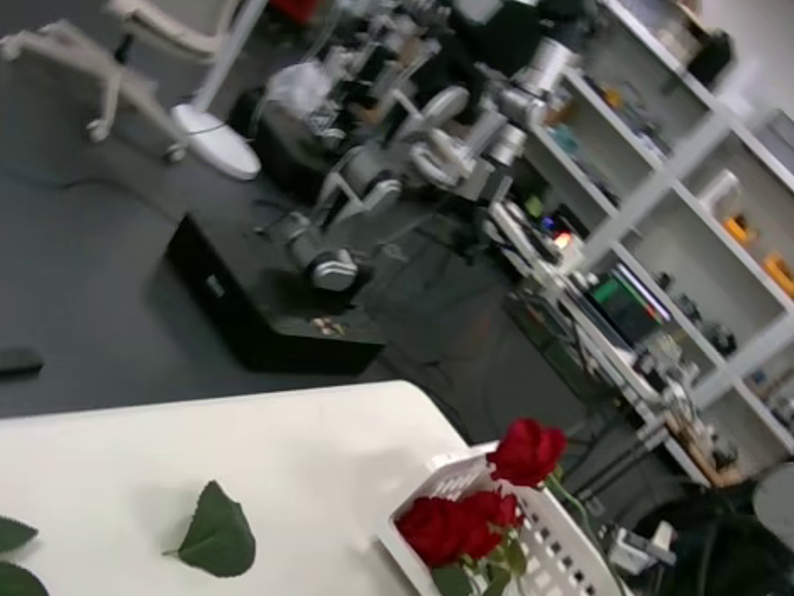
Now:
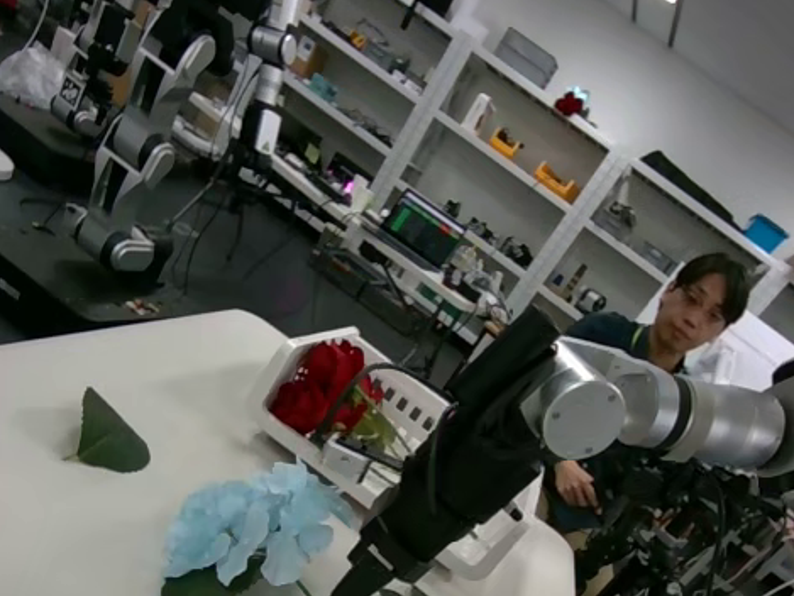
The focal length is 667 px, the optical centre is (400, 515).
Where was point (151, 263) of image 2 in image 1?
[349, 285]
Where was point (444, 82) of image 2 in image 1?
[691, 154]
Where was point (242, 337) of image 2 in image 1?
[399, 417]
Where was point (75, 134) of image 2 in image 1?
[320, 148]
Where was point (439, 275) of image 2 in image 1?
[630, 355]
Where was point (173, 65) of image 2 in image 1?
[421, 109]
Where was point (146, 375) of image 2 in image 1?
[284, 455]
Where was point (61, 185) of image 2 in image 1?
[294, 192]
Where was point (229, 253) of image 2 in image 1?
[429, 282]
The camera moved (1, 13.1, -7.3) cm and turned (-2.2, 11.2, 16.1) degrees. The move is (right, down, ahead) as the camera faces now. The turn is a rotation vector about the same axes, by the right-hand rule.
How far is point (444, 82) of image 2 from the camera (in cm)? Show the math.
Match in image 1: (691, 154)
Lens distortion: small
Without the rotation = (691, 154) rotated by (2.2, -11.2, -16.1) degrees = (443, 91)
Shift in y = 91 - 82 = 9 px, too small to triangulate
Estimated depth ≈ 534.6 cm
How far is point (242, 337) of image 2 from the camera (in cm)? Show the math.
Match in image 1: (399, 417)
Lens distortion: small
Without the rotation = (399, 417) rotated by (2.2, -11.2, -16.1) degrees = (236, 411)
Shift in y = 411 - 337 = 74 px
Pixels from centre = 411 - 515 = -104 px
Depth = (focal length * move down - pixels from centre * move ahead) / shift = (667 * 13.1 - (-104) * (-7.3)) / 74 = (8737.7 - 759.2) / 74 = 7978.5 / 74 = 107.8 cm
